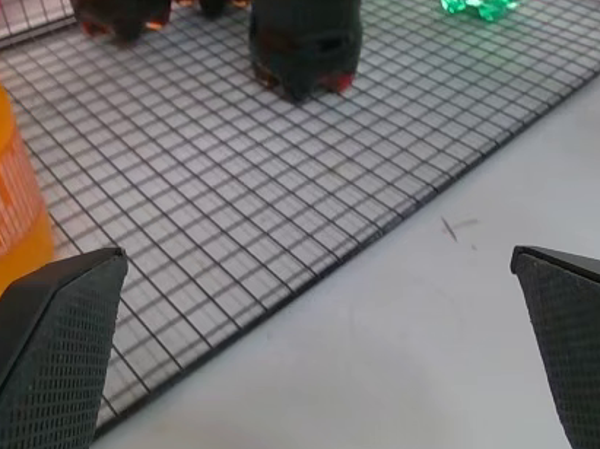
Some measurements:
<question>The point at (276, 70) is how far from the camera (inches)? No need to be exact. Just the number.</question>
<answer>12</answer>
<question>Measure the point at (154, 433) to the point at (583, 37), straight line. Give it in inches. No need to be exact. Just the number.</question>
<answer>14</answer>
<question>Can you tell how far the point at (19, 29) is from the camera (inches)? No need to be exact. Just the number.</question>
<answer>14</answer>
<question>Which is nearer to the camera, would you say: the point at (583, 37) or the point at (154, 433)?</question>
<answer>point at (154, 433)</answer>
